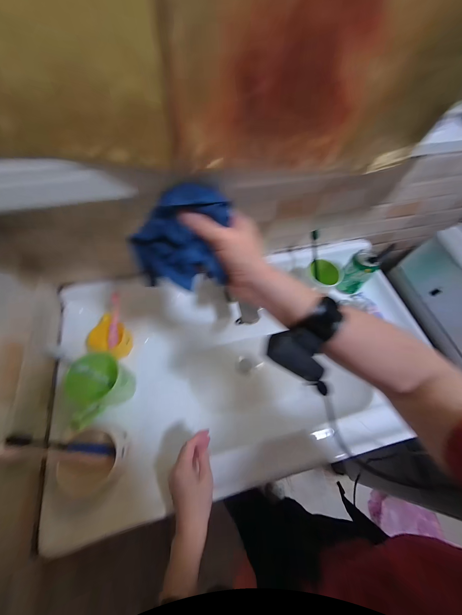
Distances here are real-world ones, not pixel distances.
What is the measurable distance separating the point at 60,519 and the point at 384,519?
1325mm

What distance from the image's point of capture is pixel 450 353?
485 mm

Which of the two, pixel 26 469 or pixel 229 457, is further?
pixel 229 457

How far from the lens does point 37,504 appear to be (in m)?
0.339

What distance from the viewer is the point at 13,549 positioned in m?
0.292

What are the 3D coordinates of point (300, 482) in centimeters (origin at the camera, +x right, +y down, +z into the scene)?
(31.2, 78.3, 99.7)

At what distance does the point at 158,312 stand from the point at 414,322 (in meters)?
0.610

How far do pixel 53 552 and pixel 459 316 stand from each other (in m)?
0.818

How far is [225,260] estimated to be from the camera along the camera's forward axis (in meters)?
0.235

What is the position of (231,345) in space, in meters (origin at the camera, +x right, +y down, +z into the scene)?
(0.002, 0.104, 0.615)

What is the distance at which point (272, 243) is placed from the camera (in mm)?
588

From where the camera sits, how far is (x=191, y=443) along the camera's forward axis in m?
0.365

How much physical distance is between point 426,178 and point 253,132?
504 millimetres

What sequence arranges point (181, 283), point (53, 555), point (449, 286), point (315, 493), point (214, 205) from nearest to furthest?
point (214, 205) → point (181, 283) → point (53, 555) → point (449, 286) → point (315, 493)

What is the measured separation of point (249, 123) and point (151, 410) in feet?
1.889

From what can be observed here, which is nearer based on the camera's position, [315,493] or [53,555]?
[53,555]

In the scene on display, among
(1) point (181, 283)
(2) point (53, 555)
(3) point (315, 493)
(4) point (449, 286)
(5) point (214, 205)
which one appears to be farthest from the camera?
(3) point (315, 493)

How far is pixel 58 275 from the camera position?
49.4 cm

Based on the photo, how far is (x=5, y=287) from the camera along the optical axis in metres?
0.361

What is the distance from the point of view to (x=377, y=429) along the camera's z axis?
1.451ft

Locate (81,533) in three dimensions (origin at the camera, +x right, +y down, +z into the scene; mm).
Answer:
(-238, 359, 355)

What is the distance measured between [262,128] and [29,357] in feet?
1.765

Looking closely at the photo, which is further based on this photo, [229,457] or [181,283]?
[229,457]
